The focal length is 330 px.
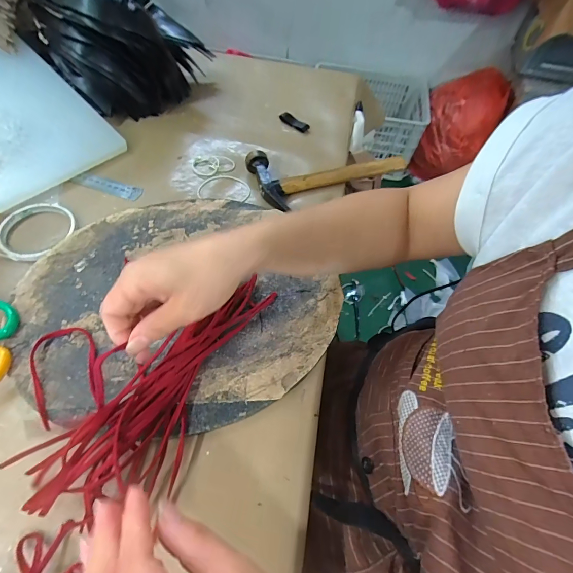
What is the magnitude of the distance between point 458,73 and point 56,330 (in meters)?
1.64

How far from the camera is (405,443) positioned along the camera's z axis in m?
0.28

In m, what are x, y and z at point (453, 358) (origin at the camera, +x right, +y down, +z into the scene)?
(0.129, 0.055, 0.255)

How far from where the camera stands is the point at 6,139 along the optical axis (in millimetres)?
427

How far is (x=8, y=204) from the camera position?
0.42 metres

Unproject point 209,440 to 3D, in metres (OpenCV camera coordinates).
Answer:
(-0.072, 0.145, 0.311)

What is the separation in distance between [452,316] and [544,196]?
107mm

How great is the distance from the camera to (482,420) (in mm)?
224

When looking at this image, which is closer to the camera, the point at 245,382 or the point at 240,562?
the point at 240,562

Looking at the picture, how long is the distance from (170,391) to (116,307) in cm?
10.5

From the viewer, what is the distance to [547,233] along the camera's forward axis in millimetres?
213

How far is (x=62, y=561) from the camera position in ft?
0.86

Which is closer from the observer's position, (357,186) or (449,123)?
(357,186)

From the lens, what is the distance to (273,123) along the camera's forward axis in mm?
560

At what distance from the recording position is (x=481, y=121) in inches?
46.02

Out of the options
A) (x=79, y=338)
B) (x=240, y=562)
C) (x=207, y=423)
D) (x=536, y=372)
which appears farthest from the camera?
(x=79, y=338)

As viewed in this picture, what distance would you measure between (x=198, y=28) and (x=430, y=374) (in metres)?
1.61

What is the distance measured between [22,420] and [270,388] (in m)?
0.23

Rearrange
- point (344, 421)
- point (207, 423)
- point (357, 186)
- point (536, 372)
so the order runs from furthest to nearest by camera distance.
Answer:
point (357, 186) → point (344, 421) → point (207, 423) → point (536, 372)

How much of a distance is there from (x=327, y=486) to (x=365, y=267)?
237 mm

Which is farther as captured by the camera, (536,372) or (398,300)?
(398,300)

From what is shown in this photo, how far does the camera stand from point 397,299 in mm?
1176

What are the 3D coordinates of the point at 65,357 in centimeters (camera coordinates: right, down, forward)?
(-21.8, 7.0, 32.6)
